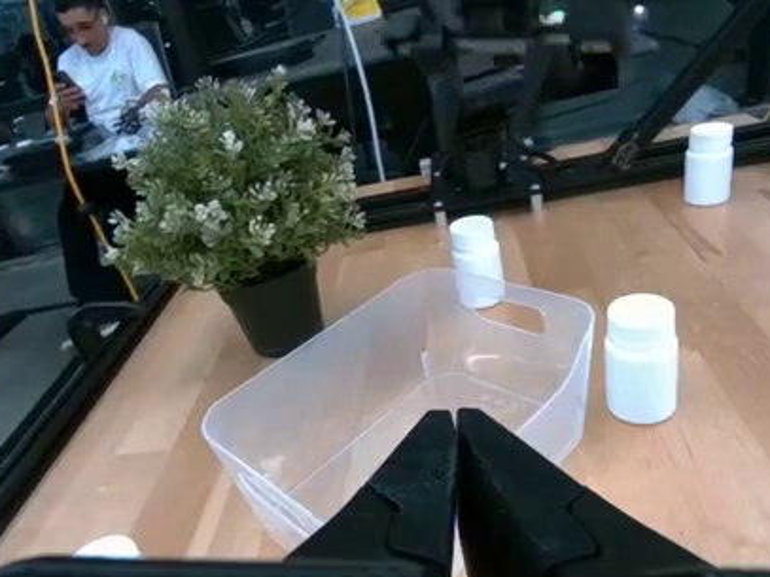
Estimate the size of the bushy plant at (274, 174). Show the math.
Real span ≈ 15.8 cm
Edge pixels: (139, 196), (351, 162)
Apparent span = √((351 − 139)² + (196 − 162)²) = 215 px
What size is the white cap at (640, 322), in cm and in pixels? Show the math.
Real span ≈ 3.5 cm
Edge pixels: (608, 322), (674, 322)
Apparent span = 674 − 608 = 66 px
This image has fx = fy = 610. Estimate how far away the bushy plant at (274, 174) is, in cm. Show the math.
Distance = focal length × real span ÷ apparent span = 610 × 15.8 ÷ 215 = 44.8 cm
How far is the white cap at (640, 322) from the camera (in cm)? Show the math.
Distance = focal length × real span ÷ apparent span = 610 × 3.5 ÷ 66 = 32.3 cm
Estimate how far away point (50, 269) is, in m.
3.329
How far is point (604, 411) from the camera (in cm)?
38.2
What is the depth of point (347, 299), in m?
0.585
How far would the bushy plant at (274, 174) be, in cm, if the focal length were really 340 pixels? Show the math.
Distance = focal length × real span ÷ apparent span = 340 × 15.8 ÷ 215 = 25.0 cm
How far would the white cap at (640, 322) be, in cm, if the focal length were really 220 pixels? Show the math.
Distance = focal length × real span ÷ apparent span = 220 × 3.5 ÷ 66 = 11.7 cm
